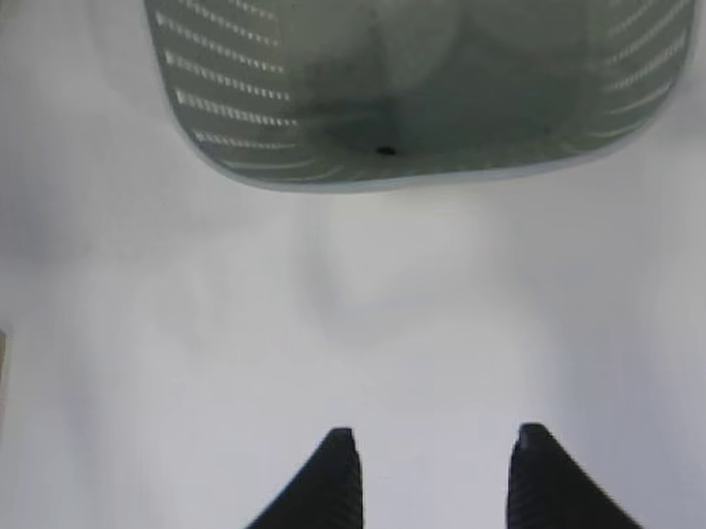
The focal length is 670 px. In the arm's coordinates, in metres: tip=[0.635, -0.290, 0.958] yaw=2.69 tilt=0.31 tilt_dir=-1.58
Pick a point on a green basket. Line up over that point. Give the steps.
Green basket: at (294, 92)
Spot straight below the gripper: (476, 310)
Gap right in the picture ≈ -0.074 m
Gap up in the picture ≈ 0.089 m
Picture right, in the arm's axes = (cos(yaw), sin(yaw)) = (cos(2.69), sin(2.69)) = (-0.900, 0.436)
Picture up, in the arm's axes = (-sin(yaw), cos(yaw)) = (-0.436, -0.900)
Move = gap right * picture right + gap up * picture up = -0.074 * (-0.900, 0.436) + 0.089 * (-0.436, -0.900) = (0.028, -0.112) m
Target = tip + move = (0.635, -0.290) + (0.028, -0.112) = (0.663, -0.402) m
Distance to move = sqrt(0.028^2 + (-0.112)^2) = 0.115 m
Lined up already (within 0.02 m)? 0.115 >= 0.02, so no
